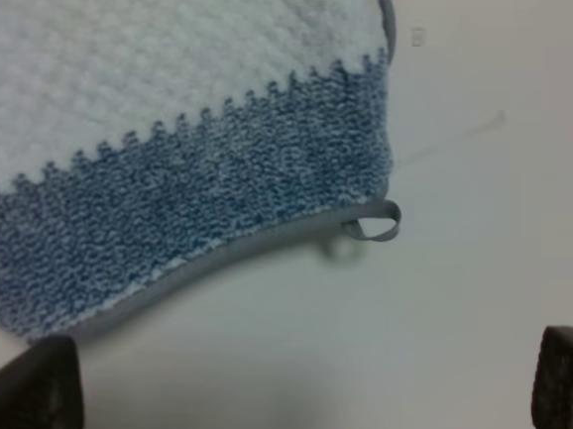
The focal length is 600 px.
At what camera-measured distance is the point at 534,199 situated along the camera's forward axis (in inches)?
11.56

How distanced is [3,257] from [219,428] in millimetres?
125

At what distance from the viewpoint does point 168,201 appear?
0.676 feet

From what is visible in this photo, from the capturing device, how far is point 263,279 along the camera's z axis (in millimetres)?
253

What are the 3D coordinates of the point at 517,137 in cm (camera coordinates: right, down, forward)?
(10.7, -3.6, 28.0)

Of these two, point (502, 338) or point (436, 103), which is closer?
point (436, 103)

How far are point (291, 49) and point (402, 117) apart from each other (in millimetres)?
71

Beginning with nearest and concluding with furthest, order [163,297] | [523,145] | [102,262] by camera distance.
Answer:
1. [102,262]
2. [163,297]
3. [523,145]

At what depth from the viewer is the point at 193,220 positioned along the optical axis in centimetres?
21.1

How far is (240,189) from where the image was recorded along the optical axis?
0.708 ft

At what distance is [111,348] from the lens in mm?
237

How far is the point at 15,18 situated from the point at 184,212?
0.255 feet

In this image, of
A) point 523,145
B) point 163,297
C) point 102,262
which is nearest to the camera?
point 102,262

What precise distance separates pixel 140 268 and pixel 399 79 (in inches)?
5.14

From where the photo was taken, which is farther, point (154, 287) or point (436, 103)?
point (436, 103)

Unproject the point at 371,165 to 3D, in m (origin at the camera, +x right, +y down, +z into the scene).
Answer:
(0.031, -0.018, 0.221)

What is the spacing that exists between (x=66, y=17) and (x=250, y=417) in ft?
0.587

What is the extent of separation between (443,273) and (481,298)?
1.10 inches

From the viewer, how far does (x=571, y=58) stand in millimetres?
279

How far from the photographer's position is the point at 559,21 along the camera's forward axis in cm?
27.1

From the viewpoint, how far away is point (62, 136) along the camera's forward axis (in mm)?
187

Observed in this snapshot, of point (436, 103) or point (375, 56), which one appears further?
point (436, 103)

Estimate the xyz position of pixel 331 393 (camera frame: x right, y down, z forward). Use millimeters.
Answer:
(21, 84, 281)
